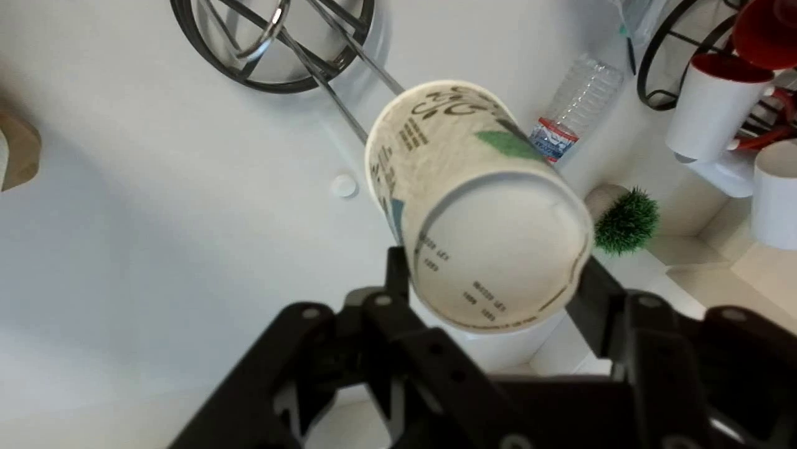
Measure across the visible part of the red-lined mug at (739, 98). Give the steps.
True size ~ 10.8 cm
Edge pixels: (722, 152), (751, 64)
Size in pixels = sqrt((751 - 722)**2 + (152 - 64)**2) = 93 px
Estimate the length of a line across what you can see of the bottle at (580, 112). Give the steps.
True size ~ 6.3 cm
Edge pixels: (554, 95), (595, 122)
Size in pixels = sqrt((595 - 554)**2 + (122 - 95)**2) = 49 px
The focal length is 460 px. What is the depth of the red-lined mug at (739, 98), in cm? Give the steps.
Distance from the camera = focal length * true size / size in pixels = 460 * 10.8 / 93 = 53.4 cm
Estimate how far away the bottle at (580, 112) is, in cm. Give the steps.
Distance from the camera = focal length * true size / size in pixels = 460 * 6.3 / 49 = 59.1 cm
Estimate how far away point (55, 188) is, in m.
0.422
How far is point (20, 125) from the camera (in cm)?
35.3
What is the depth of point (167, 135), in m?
0.433
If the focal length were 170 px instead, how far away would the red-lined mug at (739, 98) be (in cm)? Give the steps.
Distance from the camera = focal length * true size / size in pixels = 170 * 10.8 / 93 = 19.7 cm
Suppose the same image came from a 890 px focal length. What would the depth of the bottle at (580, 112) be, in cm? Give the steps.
Distance from the camera = focal length * true size / size in pixels = 890 * 6.3 / 49 = 114.4 cm
